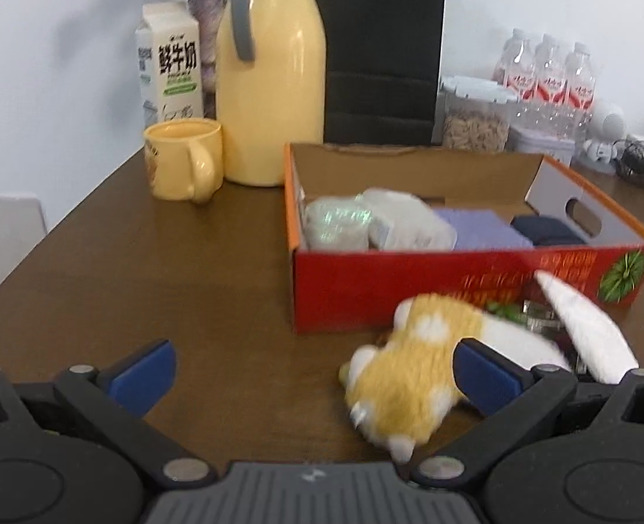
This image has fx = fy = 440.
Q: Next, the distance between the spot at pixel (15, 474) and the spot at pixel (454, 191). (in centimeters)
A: Approximately 51.3cm.
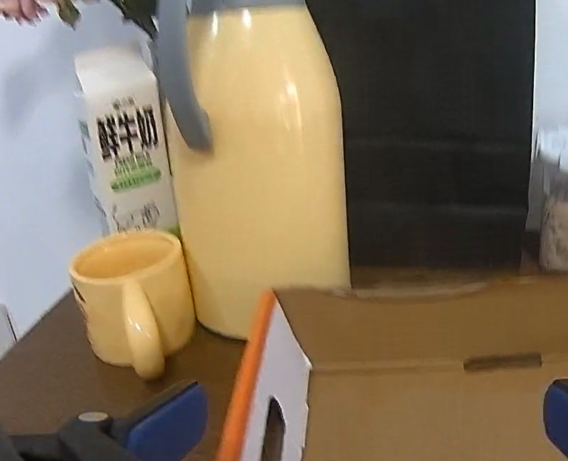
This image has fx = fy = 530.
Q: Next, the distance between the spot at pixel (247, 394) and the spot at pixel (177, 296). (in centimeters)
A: Approximately 17.1cm.
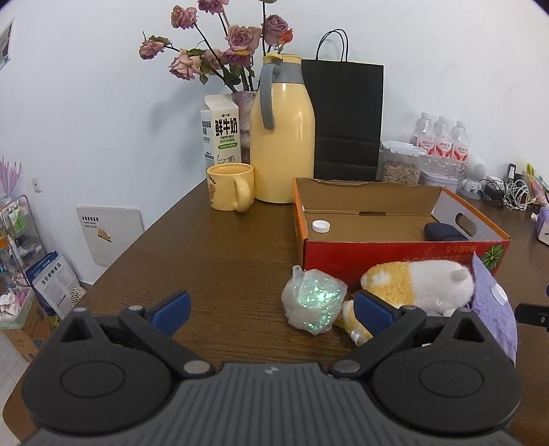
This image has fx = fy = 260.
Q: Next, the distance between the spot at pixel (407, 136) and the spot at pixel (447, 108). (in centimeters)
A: Approximately 17.1cm.
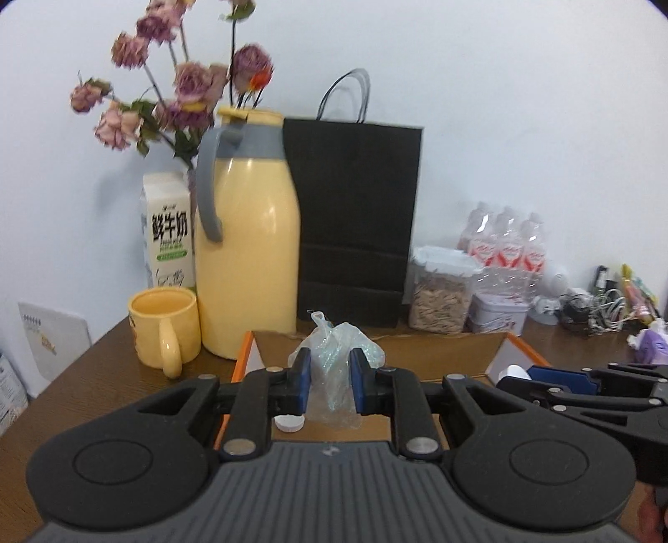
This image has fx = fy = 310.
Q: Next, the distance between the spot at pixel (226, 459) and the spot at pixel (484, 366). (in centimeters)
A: Approximately 39.9cm.
